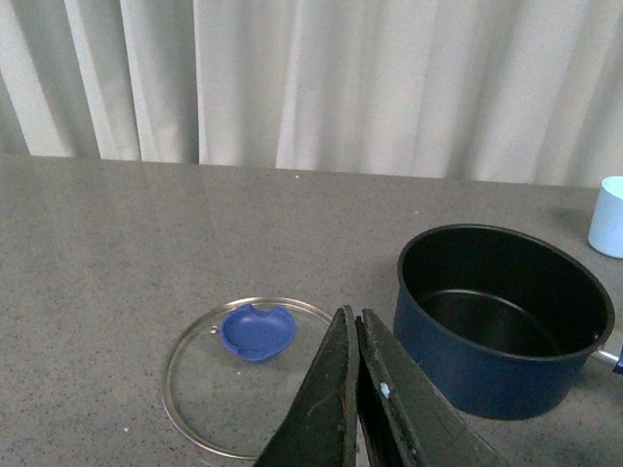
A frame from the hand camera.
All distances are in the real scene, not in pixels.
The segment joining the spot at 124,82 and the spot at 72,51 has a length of 8.7 centimeters.
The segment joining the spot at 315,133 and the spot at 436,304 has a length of 35.8 centimeters.
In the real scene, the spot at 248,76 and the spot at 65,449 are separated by 52.5 centimeters, point to point.
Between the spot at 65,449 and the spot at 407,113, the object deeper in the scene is the spot at 407,113.
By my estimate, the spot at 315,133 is 70.4 centimeters from the camera.
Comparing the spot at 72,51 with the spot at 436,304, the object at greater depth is the spot at 72,51.
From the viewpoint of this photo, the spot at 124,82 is 67.7 centimeters away.
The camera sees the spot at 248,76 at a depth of 66.0 centimeters.
